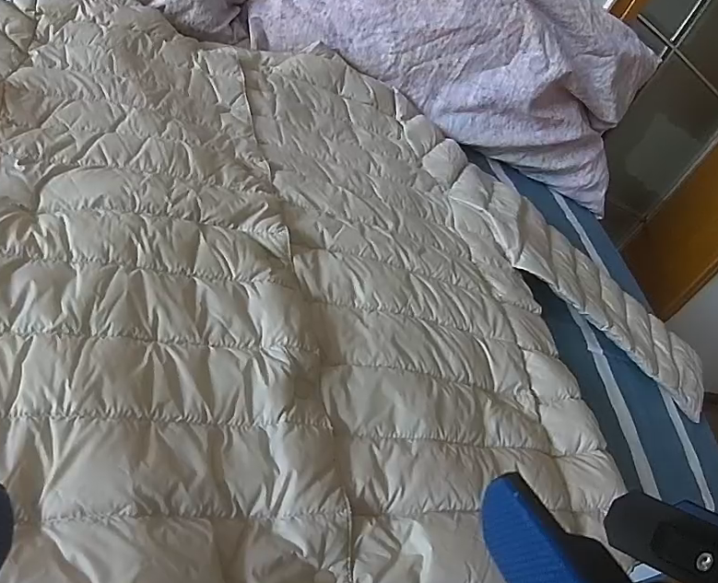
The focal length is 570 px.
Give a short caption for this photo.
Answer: Quilted jacket laid out on a bed
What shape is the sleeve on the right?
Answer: long and narrow
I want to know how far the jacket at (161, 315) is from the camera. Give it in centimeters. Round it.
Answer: 28
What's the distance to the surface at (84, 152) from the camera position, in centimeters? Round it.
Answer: 34
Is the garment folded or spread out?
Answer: spread out
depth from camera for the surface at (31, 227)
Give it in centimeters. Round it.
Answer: 28
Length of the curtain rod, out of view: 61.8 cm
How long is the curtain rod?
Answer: The curtain rod is 61.8 cm long.
